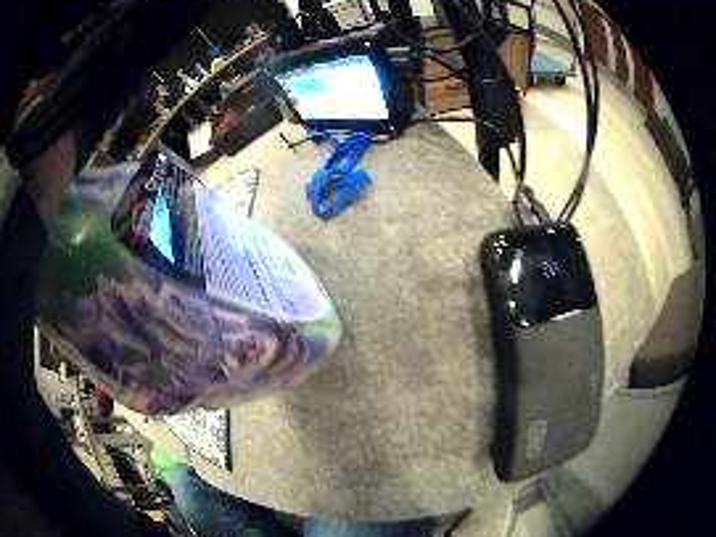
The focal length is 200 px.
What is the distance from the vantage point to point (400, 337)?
5.13 inches

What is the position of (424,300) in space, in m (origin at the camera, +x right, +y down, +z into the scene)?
(0.045, 0.022, 0.132)

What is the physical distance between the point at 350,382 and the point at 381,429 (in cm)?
4.2

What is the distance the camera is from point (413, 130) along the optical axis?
171mm

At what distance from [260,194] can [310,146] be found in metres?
0.084

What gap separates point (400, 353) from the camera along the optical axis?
0.418ft

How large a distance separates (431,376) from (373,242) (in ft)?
0.342

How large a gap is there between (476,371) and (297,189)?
225mm

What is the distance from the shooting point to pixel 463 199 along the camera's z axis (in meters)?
0.142

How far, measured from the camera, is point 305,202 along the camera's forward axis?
7.42 inches

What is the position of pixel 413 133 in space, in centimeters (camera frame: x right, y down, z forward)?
(5.7, -13.3, 17.1)

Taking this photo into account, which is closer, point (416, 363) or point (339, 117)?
point (416, 363)

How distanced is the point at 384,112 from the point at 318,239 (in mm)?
134

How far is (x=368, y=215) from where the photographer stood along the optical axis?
159 mm

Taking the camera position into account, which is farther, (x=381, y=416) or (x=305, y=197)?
(x=305, y=197)

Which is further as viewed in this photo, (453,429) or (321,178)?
(321,178)

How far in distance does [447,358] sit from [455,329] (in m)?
0.020

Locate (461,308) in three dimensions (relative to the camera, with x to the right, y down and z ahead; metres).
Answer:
(0.069, 0.026, 0.124)

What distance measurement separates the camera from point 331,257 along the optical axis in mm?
159

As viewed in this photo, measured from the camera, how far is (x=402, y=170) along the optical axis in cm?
16.2

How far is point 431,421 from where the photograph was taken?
0.108 m
